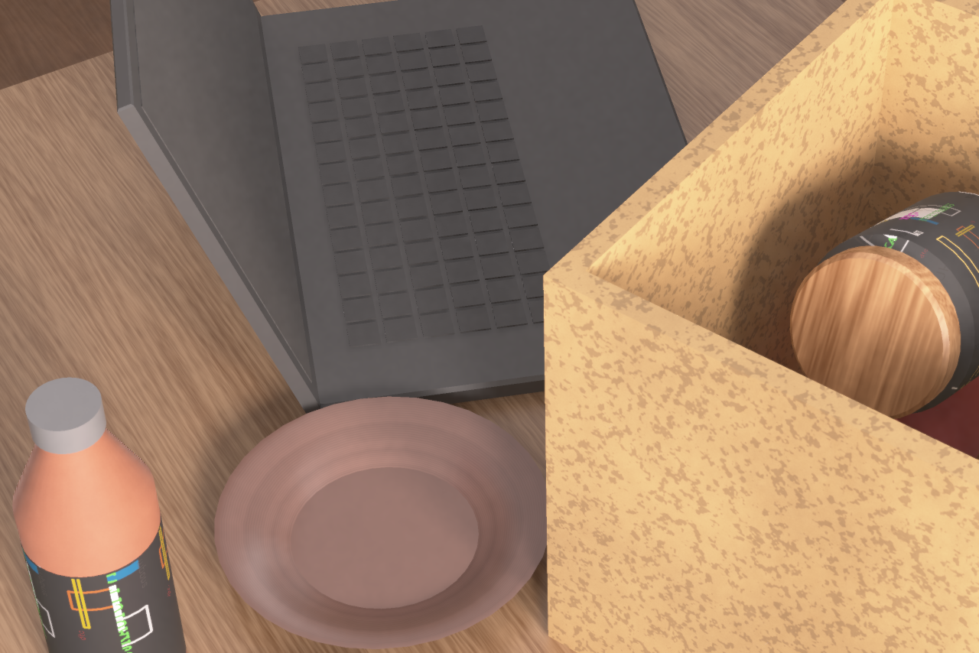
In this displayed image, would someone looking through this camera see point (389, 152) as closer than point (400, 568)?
No

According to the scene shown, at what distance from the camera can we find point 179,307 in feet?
3.863

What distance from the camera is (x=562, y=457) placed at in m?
0.921

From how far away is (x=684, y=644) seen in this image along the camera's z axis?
94.3cm

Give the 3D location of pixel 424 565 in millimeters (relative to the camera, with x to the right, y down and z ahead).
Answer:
(-31, 112, 1037)

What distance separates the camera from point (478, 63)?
130.8 cm

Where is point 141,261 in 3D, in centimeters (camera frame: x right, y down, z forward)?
(-18.8, -3.5, 120.5)

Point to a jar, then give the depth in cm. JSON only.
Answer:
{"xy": [896, 309], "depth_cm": 91.5}

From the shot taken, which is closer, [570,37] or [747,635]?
[747,635]

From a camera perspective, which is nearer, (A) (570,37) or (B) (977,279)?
(B) (977,279)

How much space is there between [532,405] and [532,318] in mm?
52

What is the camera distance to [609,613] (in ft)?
3.171

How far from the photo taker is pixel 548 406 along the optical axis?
907 millimetres

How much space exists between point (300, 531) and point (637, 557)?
19.7 cm

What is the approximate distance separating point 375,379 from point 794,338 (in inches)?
9.97

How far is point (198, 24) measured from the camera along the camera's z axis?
115.7 centimetres

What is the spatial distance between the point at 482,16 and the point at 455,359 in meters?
0.298

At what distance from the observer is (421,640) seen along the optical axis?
98.7 centimetres

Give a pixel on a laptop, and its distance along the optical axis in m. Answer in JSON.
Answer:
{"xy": [395, 172], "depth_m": 1.235}
